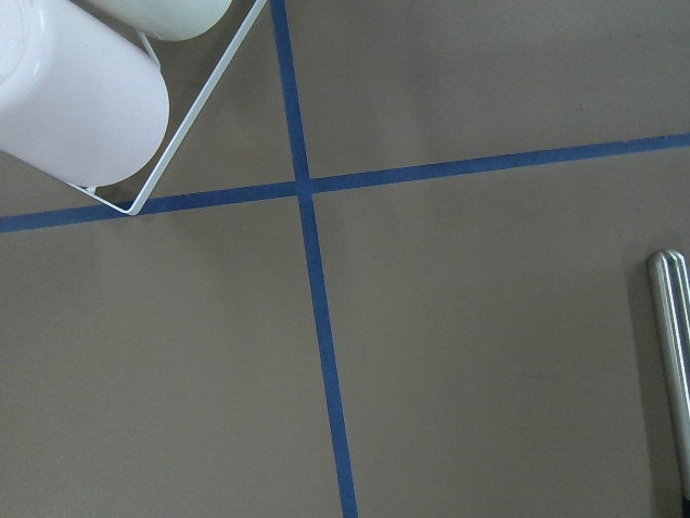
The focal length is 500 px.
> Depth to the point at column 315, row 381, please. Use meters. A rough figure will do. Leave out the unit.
0.34
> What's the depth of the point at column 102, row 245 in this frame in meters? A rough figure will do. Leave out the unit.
0.32
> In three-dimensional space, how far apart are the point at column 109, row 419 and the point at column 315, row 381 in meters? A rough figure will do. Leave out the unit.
0.13
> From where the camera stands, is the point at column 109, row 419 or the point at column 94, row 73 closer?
point at column 94, row 73
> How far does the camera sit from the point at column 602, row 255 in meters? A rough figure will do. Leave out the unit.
0.36
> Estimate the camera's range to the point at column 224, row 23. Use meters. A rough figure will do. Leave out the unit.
0.34
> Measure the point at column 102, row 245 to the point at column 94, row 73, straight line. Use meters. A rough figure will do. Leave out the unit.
0.16
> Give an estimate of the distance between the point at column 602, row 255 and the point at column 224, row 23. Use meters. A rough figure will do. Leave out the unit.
0.31
